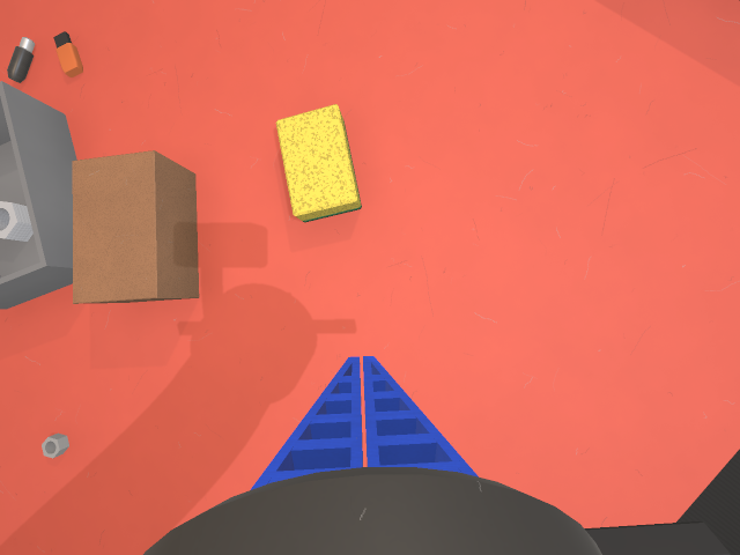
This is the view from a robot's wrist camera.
gap fingertips the nut at column 56, row 445:
417 mm
gripper-closest of the sponge at column 318, row 164 and the nut at column 17, row 222:
the sponge
the box at column 134, row 229 distance from fingertips:
279 mm
